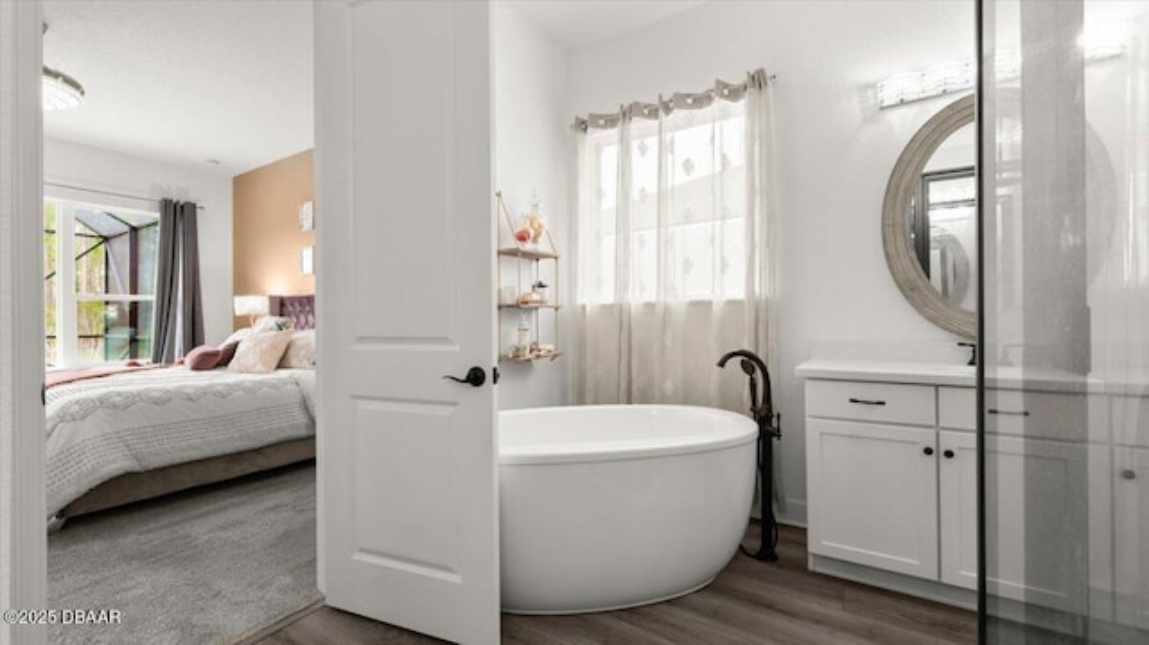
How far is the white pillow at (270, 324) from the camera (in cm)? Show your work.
Edge pixels: (251, 325), (293, 324)
True span ≈ 36.6 cm
Span in the image = √((293 − 251)² + (325 − 324)²) = 42 px
Focal length ≈ 540 px
Depth = focal length × true span ÷ span in the image = 540 × 36.6 ÷ 42 = 470.6 cm
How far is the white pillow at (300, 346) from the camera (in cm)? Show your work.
Edge pixels: (298, 330), (298, 368)
True span ≈ 31.3 cm
Span in the image = 368 − 330 = 38 px
Depth = focal length × true span ÷ span in the image = 540 × 31.3 ÷ 38 = 444.8 cm
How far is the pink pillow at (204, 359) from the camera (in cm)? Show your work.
Edge pixels: (183, 358), (220, 358)
True span ≈ 29.6 cm
Span in the image = 220 − 183 = 37 px
Depth = focal length × true span ÷ span in the image = 540 × 29.6 ÷ 37 = 432.0 cm
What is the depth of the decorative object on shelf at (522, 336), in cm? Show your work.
Edge pixels: (522, 312), (522, 359)
True span ≈ 27.9 cm
Span in the image = 359 − 312 = 47 px
Depth = focal length × true span ÷ span in the image = 540 × 27.9 ÷ 47 = 320.6 cm
